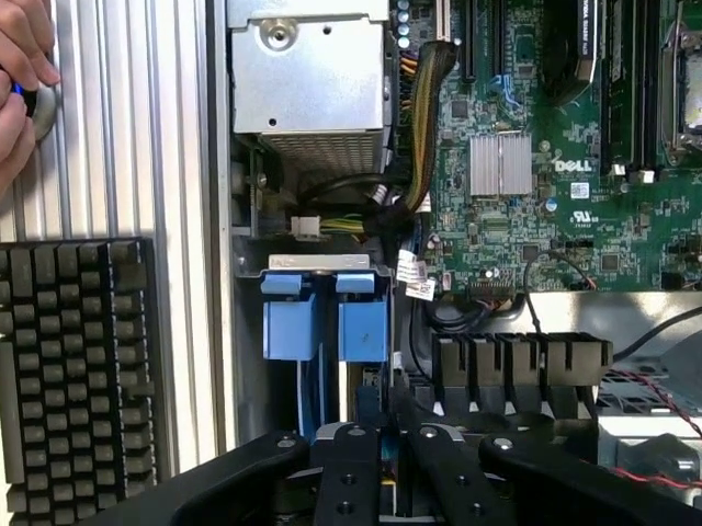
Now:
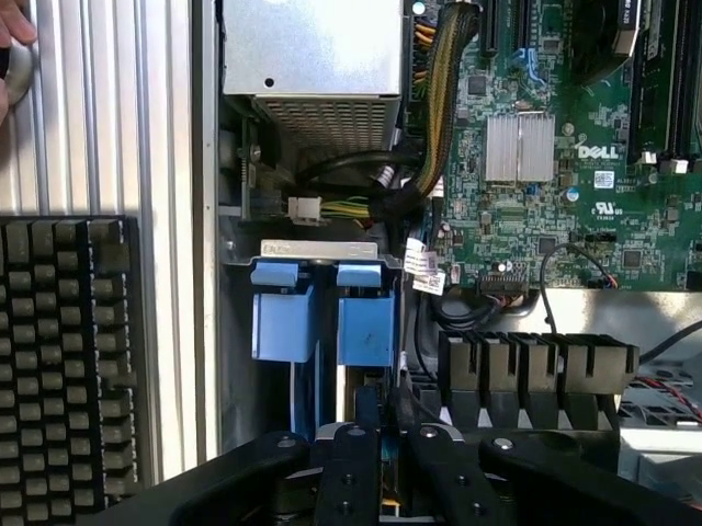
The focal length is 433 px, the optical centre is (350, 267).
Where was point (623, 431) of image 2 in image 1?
[601, 419]
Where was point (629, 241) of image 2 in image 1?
[606, 246]
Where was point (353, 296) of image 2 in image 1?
[351, 301]
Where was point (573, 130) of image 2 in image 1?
[549, 147]
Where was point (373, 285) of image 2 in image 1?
[367, 291]
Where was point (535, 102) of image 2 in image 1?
[513, 122]
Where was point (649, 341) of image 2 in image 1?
[629, 338]
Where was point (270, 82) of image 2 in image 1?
[273, 122]
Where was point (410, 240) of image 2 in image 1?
[402, 251]
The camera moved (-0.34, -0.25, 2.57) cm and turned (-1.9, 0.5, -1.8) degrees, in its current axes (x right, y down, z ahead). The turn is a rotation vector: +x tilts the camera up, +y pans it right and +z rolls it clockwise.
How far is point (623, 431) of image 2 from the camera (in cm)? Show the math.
Match in image 1: (601, 419)
Lens distortion: small
Corrected for the turn = (601, 419) rotated by (1.9, -0.5, 1.8) degrees = (589, 410)
Parallax in x = 589 − 623 = -34 px
Pixels from centre = 589 − 350 = 239 px
Depth = (focal length × move right − pixels from centre × move ahead) / parallax = (433 × (-0.34) − 239 × 2.57) / (-34) = (-147.22 − 614.23) / (-34) = -761.45 / (-34) = 22.4 cm
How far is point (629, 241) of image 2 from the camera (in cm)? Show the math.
Match in image 1: (606, 246)
Lens distortion: small
Corrected for the turn = (606, 246) rotated by (1.9, -0.5, 1.8) degrees = (602, 240)
Parallax in x = 602 − 629 = -27 px
Pixels from centre = 602 − 350 = 252 px
Depth = (focal length × move right − pixels from centre × move ahead) / parallax = (433 × (-0.34) − 252 × 2.57) / (-27) = (-147.22 − 647.64) / (-27) = -794.86 / (-27) = 29.4 cm
